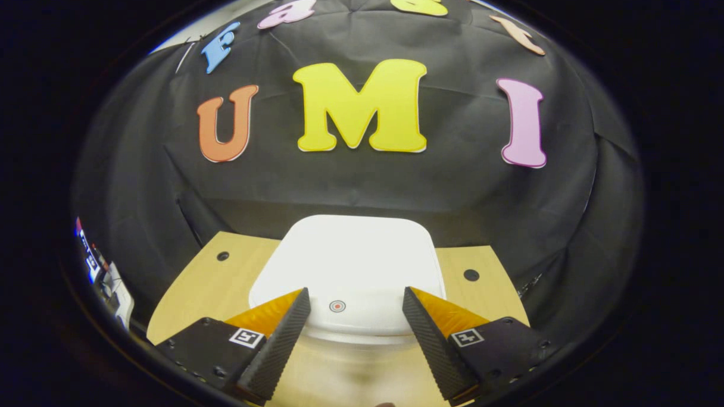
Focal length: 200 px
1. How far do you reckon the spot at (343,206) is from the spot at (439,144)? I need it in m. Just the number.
0.320
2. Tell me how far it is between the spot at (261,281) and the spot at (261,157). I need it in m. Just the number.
0.465
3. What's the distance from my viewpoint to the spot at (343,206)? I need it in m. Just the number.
0.539
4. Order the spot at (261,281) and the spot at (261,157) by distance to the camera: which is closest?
spot at (261,281)
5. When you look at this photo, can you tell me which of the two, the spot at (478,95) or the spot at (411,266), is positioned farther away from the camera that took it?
spot at (478,95)
